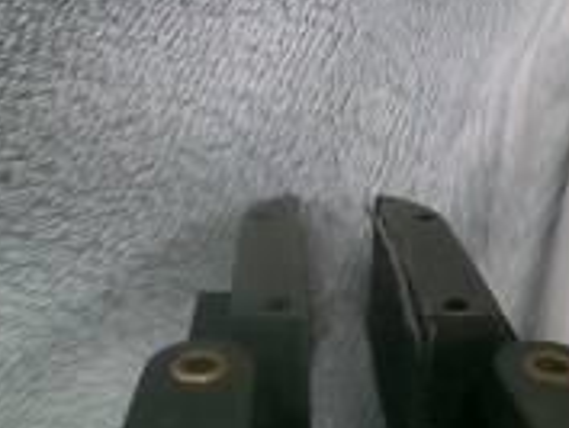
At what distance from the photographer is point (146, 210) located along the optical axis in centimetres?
10.2

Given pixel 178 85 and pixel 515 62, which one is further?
pixel 515 62

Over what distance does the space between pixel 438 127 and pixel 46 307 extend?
77mm

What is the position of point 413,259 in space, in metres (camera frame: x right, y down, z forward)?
(0.016, 0.006, 0.088)

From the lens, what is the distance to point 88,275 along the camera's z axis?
0.096 m

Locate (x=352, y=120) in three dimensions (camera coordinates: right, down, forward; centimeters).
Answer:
(1.2, -1.6, 12.4)

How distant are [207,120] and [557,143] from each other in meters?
0.069

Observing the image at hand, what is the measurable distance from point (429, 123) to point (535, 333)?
4.3 cm

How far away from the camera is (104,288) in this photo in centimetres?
9.5

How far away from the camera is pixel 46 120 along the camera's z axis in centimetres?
10.3

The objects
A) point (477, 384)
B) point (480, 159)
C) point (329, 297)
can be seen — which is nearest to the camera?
point (477, 384)

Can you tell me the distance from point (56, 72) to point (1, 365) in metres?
0.045

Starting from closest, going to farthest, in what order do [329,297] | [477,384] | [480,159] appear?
[477,384]
[329,297]
[480,159]

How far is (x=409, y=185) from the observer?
0.121 meters

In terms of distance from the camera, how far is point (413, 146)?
0.414 feet

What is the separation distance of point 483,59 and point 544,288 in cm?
5.2

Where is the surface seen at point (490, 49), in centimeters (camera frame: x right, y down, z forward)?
(4.3, -3.4, 14.5)

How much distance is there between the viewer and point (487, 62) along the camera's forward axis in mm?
143

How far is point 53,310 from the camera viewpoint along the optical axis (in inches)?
3.64

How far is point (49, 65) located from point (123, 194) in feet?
0.077

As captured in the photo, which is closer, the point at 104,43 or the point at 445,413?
the point at 445,413

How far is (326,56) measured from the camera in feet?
0.418
